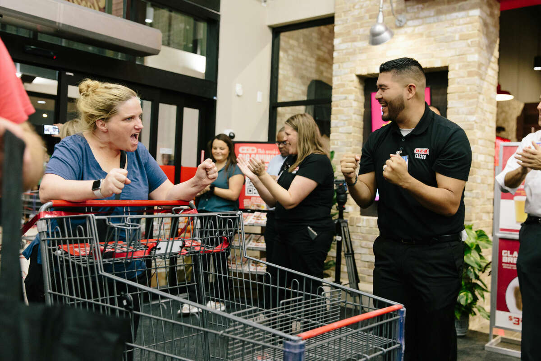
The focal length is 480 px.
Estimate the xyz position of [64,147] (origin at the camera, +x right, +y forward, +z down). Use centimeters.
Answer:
(-71, 166, -11)

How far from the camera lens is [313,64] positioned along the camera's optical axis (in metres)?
6.68

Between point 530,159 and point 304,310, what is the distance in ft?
5.10

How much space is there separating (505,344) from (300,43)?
4584 millimetres

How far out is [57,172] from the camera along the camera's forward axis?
1.58 metres

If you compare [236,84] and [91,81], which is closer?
[91,81]

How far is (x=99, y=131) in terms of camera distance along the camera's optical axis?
1.76 m

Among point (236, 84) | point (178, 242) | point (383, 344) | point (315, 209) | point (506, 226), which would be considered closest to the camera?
point (383, 344)

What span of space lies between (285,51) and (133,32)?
2.76m

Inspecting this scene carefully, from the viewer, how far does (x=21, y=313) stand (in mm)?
666

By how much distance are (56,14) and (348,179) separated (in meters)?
3.21

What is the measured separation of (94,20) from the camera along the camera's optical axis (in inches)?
169

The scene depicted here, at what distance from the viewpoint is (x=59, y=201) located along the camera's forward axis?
1468 millimetres

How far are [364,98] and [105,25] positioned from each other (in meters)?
2.95

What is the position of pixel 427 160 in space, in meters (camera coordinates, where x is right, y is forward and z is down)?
(0.66, 2.03, -0.08)

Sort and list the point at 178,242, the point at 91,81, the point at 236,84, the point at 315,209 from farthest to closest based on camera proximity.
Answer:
1. the point at 236,84
2. the point at 315,209
3. the point at 91,81
4. the point at 178,242

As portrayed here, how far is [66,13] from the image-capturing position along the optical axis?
410 centimetres

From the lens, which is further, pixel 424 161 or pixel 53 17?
pixel 53 17

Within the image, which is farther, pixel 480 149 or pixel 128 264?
pixel 480 149

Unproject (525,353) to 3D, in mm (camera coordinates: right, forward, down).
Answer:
(1345, 2547, 912)

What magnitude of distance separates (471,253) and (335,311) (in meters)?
2.92

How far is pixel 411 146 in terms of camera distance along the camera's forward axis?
208 centimetres

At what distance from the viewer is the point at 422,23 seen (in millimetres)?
5078
